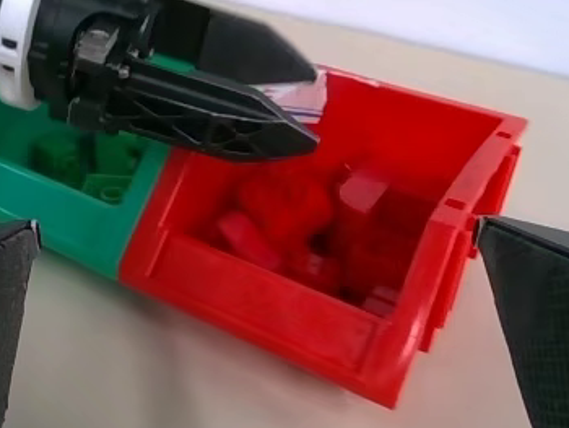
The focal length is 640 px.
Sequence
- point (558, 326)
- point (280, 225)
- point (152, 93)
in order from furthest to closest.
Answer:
point (280, 225) > point (152, 93) > point (558, 326)

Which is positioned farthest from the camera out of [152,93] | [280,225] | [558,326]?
[280,225]

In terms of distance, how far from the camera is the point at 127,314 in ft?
0.92

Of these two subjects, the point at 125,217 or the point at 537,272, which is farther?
the point at 125,217

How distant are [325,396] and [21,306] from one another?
0.581 ft

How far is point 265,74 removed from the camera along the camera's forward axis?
11.37 inches

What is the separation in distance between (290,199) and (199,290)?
0.213 feet

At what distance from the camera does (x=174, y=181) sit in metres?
0.25

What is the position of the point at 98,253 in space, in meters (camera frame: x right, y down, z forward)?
(-0.076, 0.016, 0.258)

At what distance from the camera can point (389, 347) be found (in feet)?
0.72

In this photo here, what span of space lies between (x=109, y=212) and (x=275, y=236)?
0.07 meters

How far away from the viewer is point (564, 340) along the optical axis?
0.08m

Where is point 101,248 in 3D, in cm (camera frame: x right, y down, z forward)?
(-7.5, 1.4, 25.8)

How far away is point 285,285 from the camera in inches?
9.48

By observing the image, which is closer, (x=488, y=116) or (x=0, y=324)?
(x=0, y=324)

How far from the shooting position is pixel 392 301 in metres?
0.26

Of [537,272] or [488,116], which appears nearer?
[537,272]

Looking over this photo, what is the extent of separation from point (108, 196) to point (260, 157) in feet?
0.36

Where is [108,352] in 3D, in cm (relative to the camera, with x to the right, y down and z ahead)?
(-7.3, 5.7, 26.0)

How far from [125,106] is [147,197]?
4.7 cm

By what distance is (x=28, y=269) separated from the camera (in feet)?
0.30

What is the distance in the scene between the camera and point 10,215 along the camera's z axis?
0.912ft
